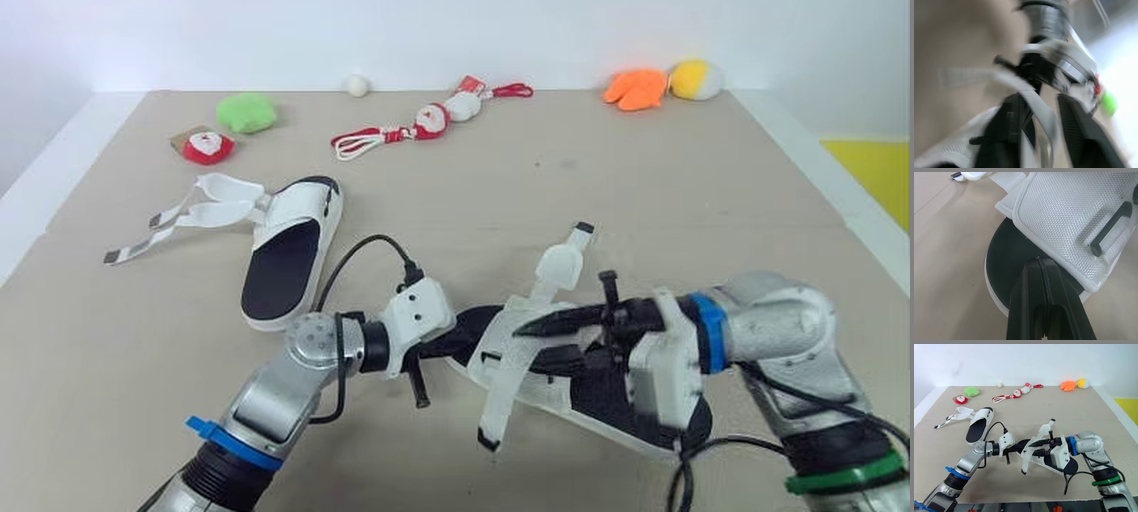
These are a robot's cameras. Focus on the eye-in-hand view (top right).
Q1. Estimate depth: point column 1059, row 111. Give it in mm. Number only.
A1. 89

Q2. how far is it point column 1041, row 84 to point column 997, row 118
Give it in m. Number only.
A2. 0.090

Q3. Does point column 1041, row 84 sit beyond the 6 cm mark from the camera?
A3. Yep

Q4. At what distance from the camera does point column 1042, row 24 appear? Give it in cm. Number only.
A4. 18.3

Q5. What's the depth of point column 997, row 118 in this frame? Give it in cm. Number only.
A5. 6.9

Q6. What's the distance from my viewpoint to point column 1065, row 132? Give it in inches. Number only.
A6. 3.0

